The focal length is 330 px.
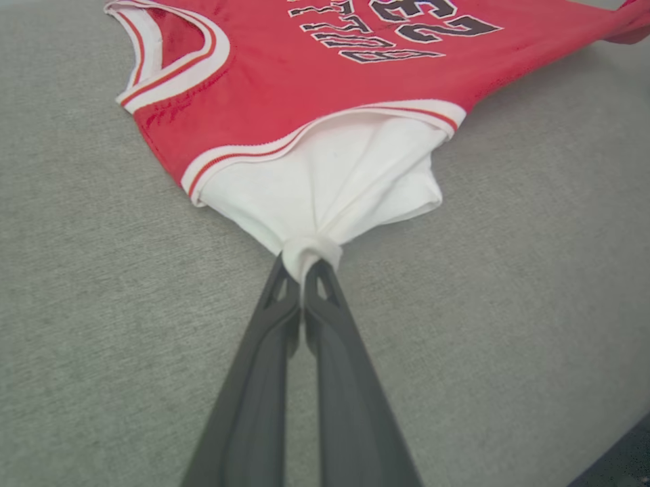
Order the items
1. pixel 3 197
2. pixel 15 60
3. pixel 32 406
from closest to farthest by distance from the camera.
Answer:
1. pixel 32 406
2. pixel 3 197
3. pixel 15 60

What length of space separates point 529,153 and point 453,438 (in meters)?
0.198

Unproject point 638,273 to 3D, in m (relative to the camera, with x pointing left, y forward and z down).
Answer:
(-0.211, 0.221, 0.020)

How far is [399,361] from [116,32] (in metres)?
0.319

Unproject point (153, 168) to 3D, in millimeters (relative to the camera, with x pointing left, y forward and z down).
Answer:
(101, 191, -44)

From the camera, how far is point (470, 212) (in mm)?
211

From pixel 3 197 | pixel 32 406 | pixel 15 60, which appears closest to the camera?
pixel 32 406

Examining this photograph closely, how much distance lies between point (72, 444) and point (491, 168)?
0.903ft

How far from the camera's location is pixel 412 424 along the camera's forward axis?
0.530 feet

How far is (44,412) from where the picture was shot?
13.6 centimetres

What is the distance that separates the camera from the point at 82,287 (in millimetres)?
158

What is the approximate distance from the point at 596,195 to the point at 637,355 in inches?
4.35

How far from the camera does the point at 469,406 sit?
16.9 cm

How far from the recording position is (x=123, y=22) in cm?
25.4

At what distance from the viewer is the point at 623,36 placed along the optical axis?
28.8cm

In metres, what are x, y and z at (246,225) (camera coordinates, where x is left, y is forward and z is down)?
(0.039, 0.166, -0.009)

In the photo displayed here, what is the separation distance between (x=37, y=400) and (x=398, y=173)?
0.192 metres

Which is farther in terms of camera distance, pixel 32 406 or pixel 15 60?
pixel 15 60

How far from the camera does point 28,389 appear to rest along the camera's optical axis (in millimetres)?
138

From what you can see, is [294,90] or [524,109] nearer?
[294,90]

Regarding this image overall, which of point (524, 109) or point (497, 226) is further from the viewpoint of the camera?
point (524, 109)

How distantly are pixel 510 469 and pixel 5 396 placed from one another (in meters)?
0.234

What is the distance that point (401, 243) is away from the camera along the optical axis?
0.639ft
